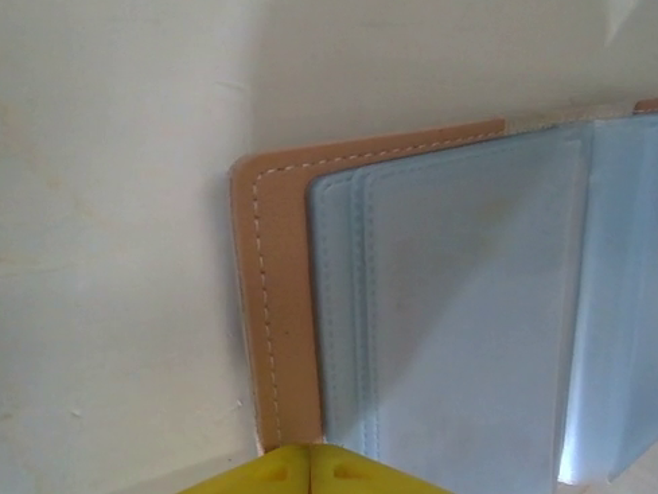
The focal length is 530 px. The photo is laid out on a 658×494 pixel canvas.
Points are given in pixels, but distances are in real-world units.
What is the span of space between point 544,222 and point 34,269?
94 mm

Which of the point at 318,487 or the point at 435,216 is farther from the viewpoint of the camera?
the point at 435,216

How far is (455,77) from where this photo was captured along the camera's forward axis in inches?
4.01

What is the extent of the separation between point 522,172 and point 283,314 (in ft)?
0.179

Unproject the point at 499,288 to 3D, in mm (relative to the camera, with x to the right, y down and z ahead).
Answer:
(34, 8, 108)

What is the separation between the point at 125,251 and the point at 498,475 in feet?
0.322

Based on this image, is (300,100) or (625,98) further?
(625,98)

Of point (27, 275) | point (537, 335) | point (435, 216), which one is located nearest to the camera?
point (27, 275)

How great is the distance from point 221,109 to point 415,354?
0.056 meters

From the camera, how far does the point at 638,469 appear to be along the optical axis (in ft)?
0.602

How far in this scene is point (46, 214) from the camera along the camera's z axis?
70mm

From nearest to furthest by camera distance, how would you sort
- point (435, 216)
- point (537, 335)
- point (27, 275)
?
point (27, 275)
point (435, 216)
point (537, 335)

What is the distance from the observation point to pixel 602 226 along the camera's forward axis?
0.400 feet

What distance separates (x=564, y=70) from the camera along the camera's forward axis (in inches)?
4.62

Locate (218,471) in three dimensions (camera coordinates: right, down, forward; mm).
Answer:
(-20, 41, 93)

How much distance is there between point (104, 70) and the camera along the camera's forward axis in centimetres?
7.0

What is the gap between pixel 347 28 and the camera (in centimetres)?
8.8

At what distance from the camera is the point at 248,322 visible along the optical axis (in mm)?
84

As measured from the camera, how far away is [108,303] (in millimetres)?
76

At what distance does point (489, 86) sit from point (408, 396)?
6.2 cm

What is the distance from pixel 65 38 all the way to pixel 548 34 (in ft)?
0.302

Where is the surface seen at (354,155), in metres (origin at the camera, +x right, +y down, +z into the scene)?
(0.004, -0.015, 0.088)

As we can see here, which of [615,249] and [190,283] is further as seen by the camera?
[615,249]
